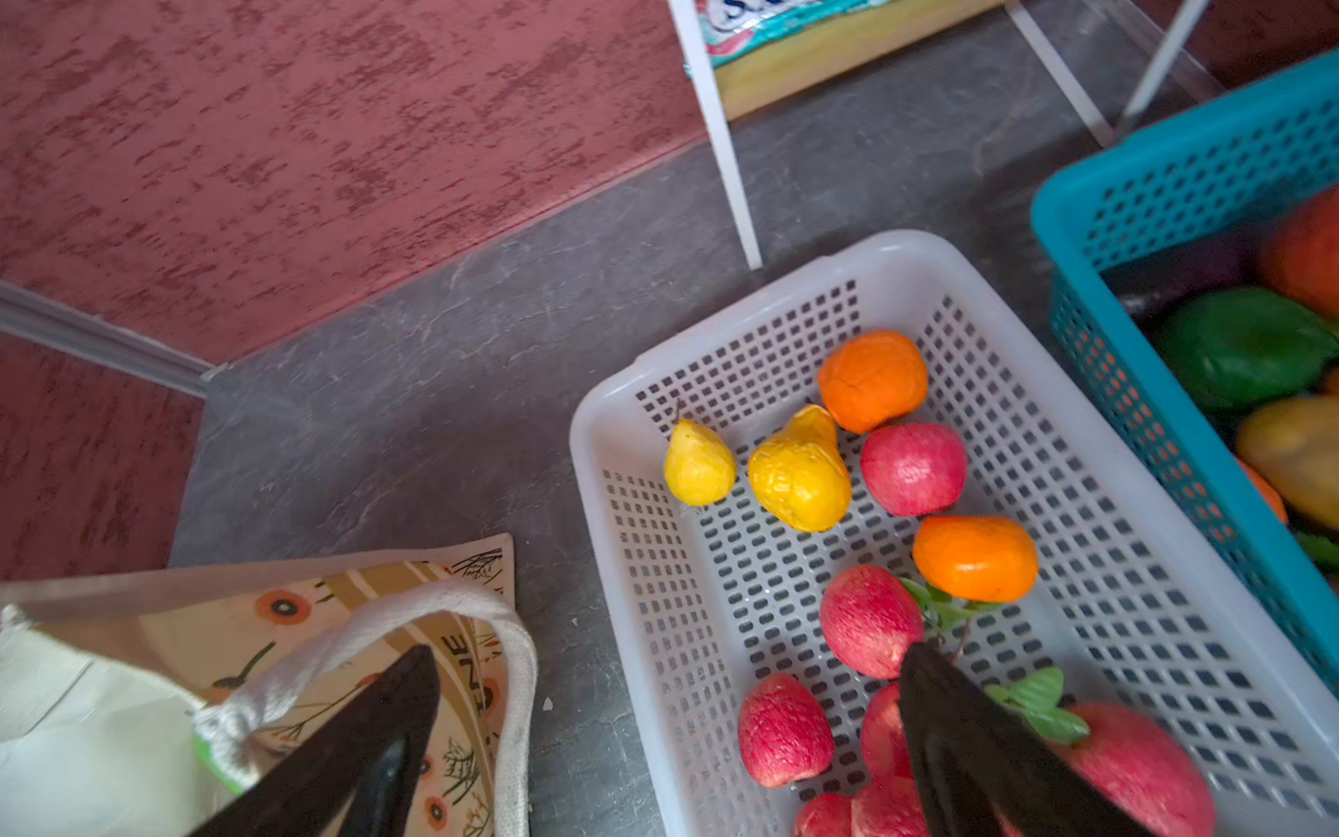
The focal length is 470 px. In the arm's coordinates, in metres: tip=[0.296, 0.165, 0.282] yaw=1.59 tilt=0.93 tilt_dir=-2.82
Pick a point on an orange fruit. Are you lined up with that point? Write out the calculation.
Orange fruit: at (872, 376)
Where the gripper would land, going straight down: (799, 634)
Error right in the picture ≈ 0.069 m
Error up in the picture ≈ 0.142 m
Picture right, in the arm's axes = (cos(yaw), sin(yaw)) = (cos(1.59), sin(1.59)) = (-0.019, 1.000)
Picture up, in the arm's axes = (-sin(yaw), cos(yaw)) = (-1.000, -0.019)
Move = error right × picture right + error up × picture up = 0.069 × (-0.019, 1.000) + 0.142 × (-1.000, -0.019) = (-0.143, 0.066) m
Goal = tip + move = (0.296, 0.165) + (-0.143, 0.066) = (0.153, 0.231) m
Distance to move = √((-0.143)² + 0.066²) = 0.157 m
Lined up (within 0.02 m)? 0.157 ≥ 0.02, so no
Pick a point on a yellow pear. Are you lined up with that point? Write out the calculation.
Yellow pear: at (797, 469)
Where the gripper would land, going straight down: (799, 634)
Error right in the picture ≈ 0.017 m
Error up in the picture ≈ 0.090 m
Picture right, in the arm's axes = (cos(yaw), sin(yaw)) = (cos(1.59), sin(1.59)) = (-0.019, 1.000)
Picture up, in the arm's axes = (-sin(yaw), cos(yaw)) = (-1.000, -0.019)
Move = error right × picture right + error up × picture up = 0.017 × (-0.019, 1.000) + 0.090 × (-1.000, -0.019) = (-0.090, 0.015) m
Goal = tip + move = (0.296, 0.165) + (-0.090, 0.015) = (0.206, 0.180) m
Distance to move = √((-0.090)² + 0.015²) = 0.091 m
Lined up (within 0.02 m)? 0.091 ≥ 0.02, so no
